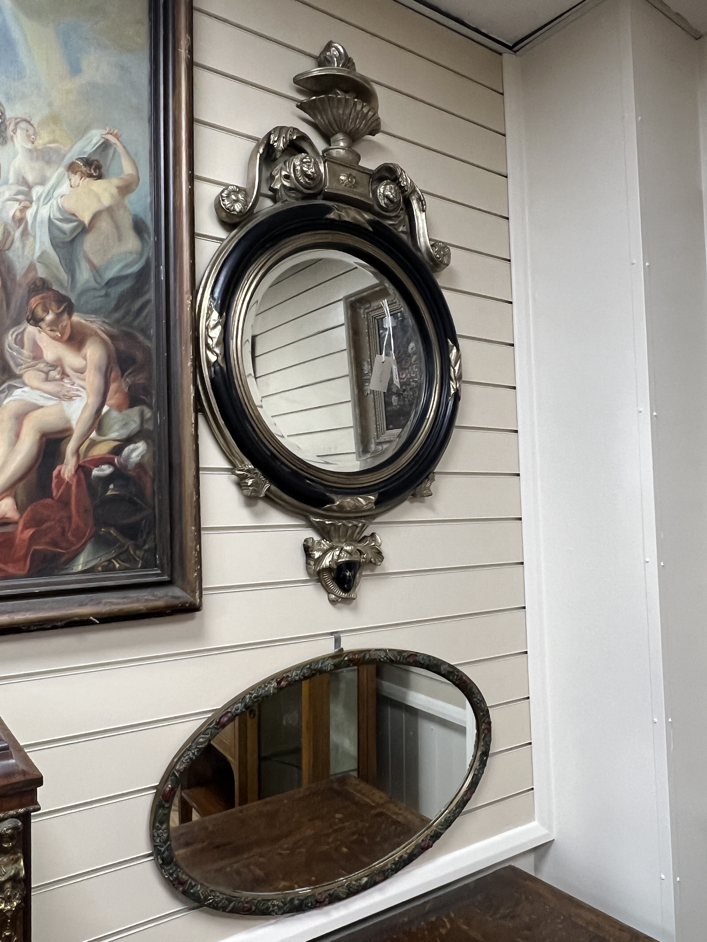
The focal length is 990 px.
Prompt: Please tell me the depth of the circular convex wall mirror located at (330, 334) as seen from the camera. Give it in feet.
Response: I'd say 6 feet.

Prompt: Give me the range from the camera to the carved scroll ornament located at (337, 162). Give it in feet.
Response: The camera is 6 feet from the carved scroll ornament located at (337, 162).

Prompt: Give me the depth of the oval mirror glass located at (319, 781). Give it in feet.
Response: That's 6 feet.

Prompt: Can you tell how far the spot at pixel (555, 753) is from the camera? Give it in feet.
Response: Close to 7 feet.

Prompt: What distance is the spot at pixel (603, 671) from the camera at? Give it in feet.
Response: Depth: 6 feet.

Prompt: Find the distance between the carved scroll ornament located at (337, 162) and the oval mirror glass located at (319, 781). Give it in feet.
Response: 4 feet or so.

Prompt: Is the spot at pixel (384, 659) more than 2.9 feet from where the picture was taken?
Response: yes

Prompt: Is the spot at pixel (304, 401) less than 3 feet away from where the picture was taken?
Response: no

